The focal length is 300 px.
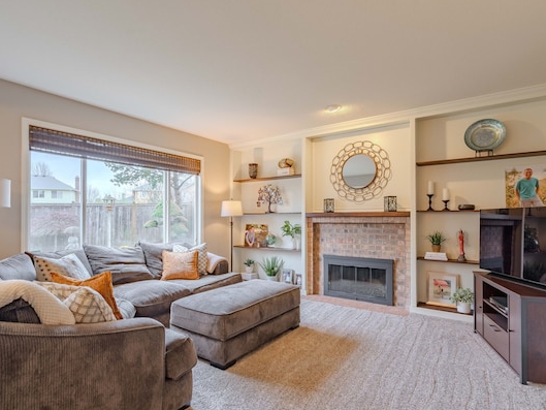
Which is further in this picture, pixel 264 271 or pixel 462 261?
pixel 264 271

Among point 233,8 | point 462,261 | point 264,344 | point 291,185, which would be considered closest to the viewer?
point 233,8

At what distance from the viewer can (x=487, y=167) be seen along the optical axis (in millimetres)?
3522

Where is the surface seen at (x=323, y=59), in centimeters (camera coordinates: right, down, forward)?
(41, -120, 251)

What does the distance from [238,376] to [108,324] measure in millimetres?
1129

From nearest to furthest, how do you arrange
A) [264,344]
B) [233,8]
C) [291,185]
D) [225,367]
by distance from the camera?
[233,8] < [225,367] < [264,344] < [291,185]

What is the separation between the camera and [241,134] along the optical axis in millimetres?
4854

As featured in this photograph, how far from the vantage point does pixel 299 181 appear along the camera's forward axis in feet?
16.0

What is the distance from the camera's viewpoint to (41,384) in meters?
1.23

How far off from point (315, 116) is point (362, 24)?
1912 millimetres

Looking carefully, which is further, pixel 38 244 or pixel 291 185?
pixel 291 185

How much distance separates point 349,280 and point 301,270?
724 millimetres

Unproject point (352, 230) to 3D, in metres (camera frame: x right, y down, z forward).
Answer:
(1.14, 0.37, 4.38)

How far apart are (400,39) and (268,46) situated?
3.17 feet

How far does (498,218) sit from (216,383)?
9.48 feet

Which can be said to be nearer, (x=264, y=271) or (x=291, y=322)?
(x=291, y=322)

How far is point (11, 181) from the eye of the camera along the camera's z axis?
9.37 feet

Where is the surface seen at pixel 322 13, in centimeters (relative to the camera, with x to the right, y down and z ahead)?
(32, -122, 196)

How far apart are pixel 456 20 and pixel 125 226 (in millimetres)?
3976

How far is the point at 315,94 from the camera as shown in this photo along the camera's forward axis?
3.25 m

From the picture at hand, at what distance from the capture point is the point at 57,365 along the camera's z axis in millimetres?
1269

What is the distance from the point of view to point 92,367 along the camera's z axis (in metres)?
1.37

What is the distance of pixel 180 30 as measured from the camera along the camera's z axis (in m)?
2.10
